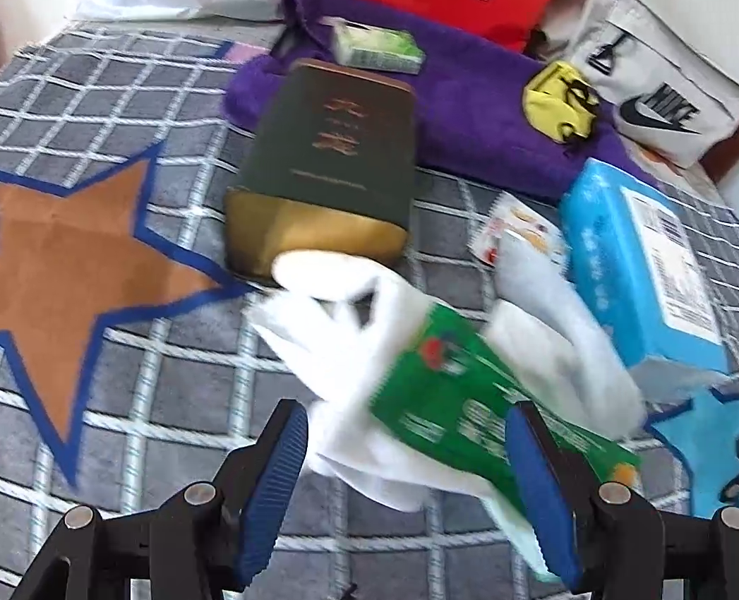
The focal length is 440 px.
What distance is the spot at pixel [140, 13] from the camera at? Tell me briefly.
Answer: 11.8 inches from the camera.
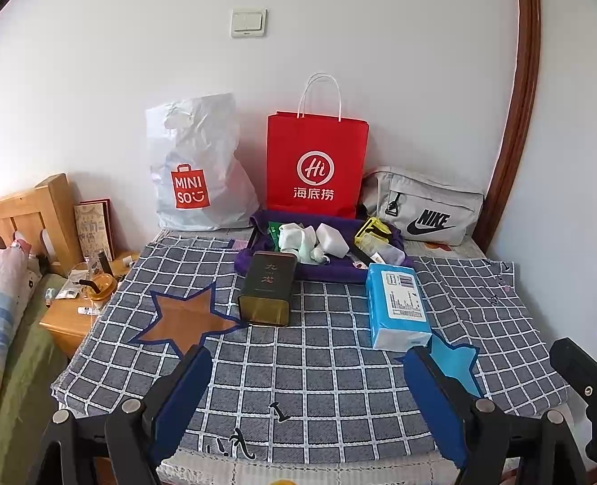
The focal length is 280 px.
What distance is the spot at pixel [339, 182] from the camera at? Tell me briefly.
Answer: 25.5 inches from the camera.
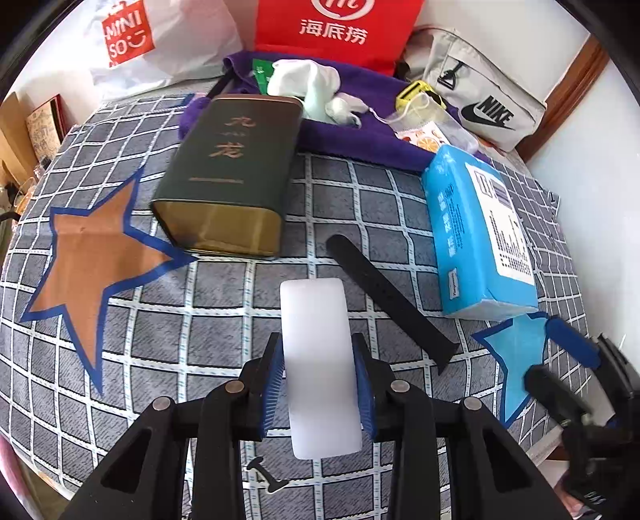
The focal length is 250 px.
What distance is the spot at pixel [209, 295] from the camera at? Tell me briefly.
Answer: 6.1 inches from the camera.
